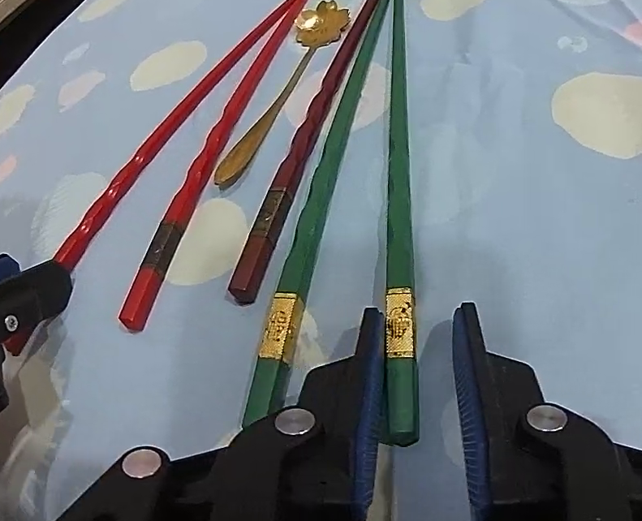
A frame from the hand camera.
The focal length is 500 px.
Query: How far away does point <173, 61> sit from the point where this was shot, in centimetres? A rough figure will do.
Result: I'd estimate 25 cm.
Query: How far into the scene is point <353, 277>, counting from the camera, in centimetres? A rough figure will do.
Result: Close to 14 cm.
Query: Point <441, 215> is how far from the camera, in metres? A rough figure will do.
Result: The camera is 0.15 m from point <441, 215>.
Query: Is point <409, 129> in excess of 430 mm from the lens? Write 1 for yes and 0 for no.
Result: 0
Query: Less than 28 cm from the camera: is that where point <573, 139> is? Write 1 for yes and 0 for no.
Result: 1
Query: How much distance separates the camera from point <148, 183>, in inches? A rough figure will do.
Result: Its depth is about 8 in.
